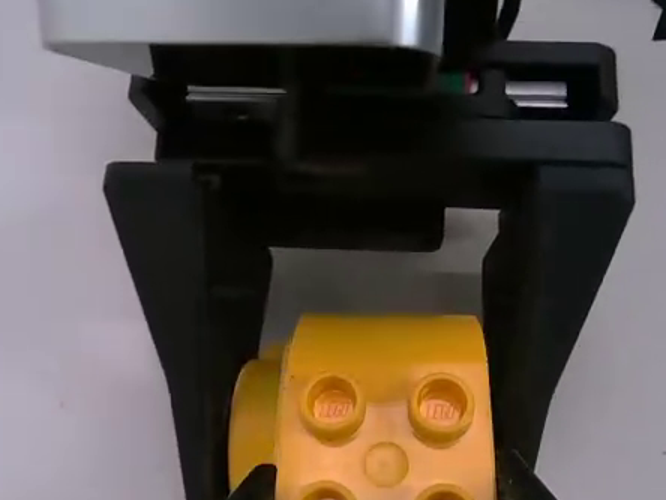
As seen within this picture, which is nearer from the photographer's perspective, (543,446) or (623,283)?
(543,446)

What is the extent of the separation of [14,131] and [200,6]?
0.698ft

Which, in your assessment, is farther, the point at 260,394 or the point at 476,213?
the point at 476,213

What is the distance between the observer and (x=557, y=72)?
11.7cm

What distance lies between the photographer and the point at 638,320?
0.17m

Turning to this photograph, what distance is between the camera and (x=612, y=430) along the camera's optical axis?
0.15 metres

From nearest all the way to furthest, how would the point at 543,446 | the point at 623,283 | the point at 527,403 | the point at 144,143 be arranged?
the point at 527,403
the point at 543,446
the point at 623,283
the point at 144,143

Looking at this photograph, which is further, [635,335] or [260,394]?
[635,335]

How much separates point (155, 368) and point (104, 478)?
0.105 feet

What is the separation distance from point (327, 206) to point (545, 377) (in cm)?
7.2

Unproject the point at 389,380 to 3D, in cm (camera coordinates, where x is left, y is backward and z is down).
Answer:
(-0.9, -8.8, 2.0)

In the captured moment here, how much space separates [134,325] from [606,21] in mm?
242

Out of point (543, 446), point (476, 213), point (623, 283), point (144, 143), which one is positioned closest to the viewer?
point (543, 446)

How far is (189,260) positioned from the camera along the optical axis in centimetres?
11.8

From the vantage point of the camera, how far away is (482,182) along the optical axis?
4.61 inches

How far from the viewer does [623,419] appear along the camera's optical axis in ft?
0.49

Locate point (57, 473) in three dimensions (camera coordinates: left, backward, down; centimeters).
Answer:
(7.2, -15.4, 5.8)

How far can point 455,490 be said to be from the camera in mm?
78

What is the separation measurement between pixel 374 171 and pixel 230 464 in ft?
0.22

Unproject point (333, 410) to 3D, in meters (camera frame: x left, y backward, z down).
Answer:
(0.000, -0.088, 0.024)

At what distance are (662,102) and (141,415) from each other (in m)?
0.22

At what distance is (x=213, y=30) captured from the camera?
6.7cm

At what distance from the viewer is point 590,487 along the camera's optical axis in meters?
0.14
